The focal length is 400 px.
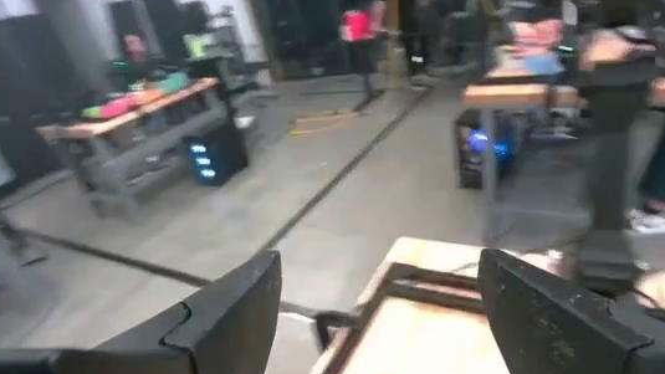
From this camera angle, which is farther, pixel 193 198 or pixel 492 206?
pixel 193 198

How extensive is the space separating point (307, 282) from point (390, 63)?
3.461 metres

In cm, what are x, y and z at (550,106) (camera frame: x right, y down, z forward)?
(93.5, -34.7, 169.2)

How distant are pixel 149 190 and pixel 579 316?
4.395m

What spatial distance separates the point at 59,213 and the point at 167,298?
243.9cm

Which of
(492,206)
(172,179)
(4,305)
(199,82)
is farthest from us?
(172,179)

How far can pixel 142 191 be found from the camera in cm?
404.7

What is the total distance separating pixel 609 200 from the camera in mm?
538

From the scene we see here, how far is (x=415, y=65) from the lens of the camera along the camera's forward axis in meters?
4.914

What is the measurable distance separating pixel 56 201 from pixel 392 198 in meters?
3.717

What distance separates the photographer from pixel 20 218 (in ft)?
13.725

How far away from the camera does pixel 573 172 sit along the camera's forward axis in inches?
89.74

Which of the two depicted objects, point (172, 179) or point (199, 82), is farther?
point (172, 179)

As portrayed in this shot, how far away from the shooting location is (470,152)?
2.635 metres

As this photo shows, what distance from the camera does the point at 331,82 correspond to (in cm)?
596.4

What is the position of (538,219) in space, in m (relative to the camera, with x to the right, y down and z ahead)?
(1.059, 0.166, 2.012)

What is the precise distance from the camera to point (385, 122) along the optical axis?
437.5cm

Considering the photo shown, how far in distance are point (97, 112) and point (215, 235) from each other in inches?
54.48

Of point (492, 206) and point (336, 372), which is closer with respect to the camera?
point (336, 372)

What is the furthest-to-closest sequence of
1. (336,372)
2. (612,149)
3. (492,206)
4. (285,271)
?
(285,271), (492,206), (336,372), (612,149)

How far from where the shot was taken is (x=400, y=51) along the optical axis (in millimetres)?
4796

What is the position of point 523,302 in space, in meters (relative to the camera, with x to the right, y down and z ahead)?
(0.040, 0.024, 0.082)

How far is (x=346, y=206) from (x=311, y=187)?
1.717ft
